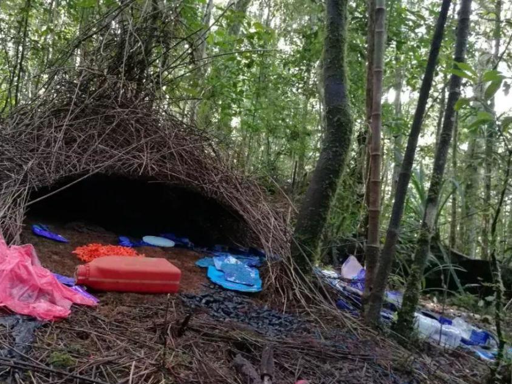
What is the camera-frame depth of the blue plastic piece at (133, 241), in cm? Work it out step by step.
Edge pixels: (118, 240), (148, 245)
Physical size across the view ≈ 33.9 cm
Size in pixels = √((148 − 118)² + (245 − 240)²) = 30 px
Focal length ≈ 470 px
Distance = focal length × physical size ÷ size in pixels = 470 × 33.9 ÷ 30 = 531.1 cm
